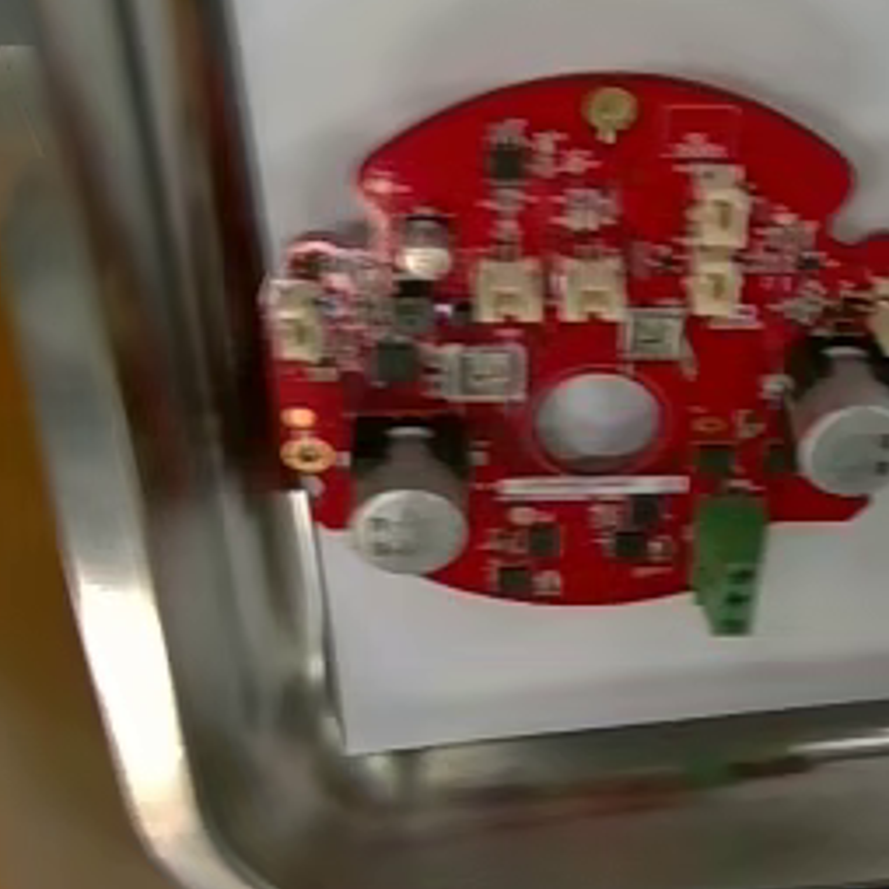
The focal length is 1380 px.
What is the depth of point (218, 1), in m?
0.178
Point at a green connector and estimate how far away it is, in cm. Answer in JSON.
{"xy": [729, 540], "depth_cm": 20.6}
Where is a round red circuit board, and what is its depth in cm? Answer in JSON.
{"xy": [474, 278], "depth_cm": 18.4}
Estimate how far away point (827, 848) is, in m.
0.219
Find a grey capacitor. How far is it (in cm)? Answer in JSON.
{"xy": [407, 509], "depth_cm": 18.8}
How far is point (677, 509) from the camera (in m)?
0.211
